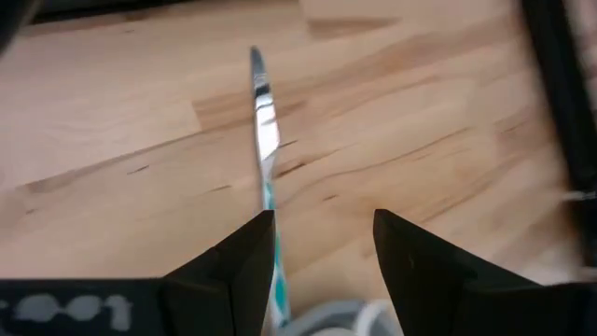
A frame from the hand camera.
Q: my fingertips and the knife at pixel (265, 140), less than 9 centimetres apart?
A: No
